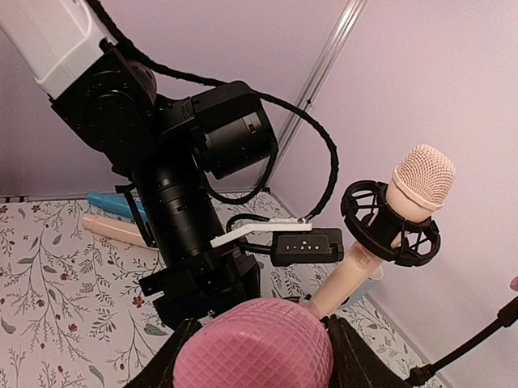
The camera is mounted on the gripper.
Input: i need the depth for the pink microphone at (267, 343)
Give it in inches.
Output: Along the camera's viewing axis, the pink microphone at (267, 343) is 2.4 inches out.
